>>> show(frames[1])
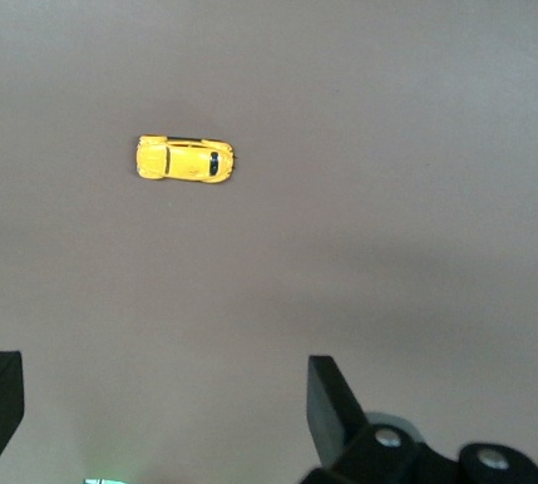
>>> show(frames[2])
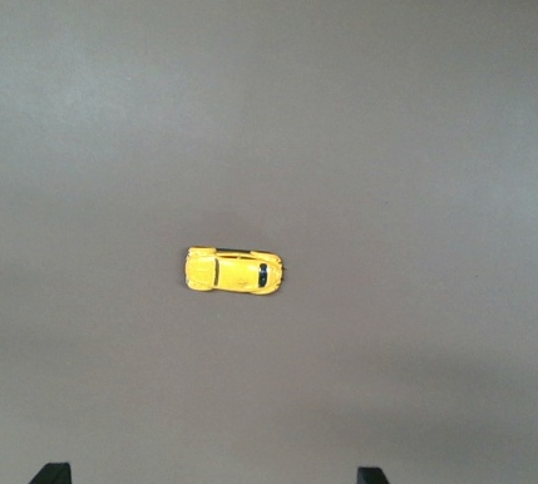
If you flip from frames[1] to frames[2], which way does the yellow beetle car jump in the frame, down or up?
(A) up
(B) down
(B)
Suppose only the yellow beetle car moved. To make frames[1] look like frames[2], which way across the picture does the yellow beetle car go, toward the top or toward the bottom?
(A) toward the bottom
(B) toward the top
(A)
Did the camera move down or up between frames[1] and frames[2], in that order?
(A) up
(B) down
(A)
